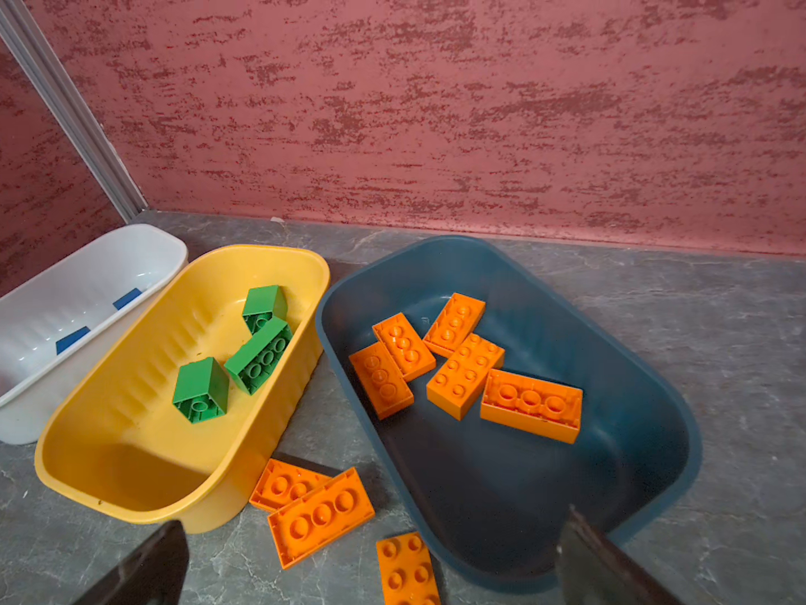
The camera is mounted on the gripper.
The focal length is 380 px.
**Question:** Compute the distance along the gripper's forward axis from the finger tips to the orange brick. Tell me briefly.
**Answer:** 6.7 centimeters ahead.

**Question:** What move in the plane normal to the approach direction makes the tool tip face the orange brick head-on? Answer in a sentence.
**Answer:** Jog 2.8 centimeters right and 14.4 centimeters down.

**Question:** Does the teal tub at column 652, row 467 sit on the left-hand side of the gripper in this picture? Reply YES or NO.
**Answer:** NO.

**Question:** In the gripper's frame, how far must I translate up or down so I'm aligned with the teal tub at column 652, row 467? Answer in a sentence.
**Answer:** You'd move 8.4 centimeters down.

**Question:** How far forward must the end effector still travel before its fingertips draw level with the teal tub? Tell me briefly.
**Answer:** Approx. 10.3 centimeters.

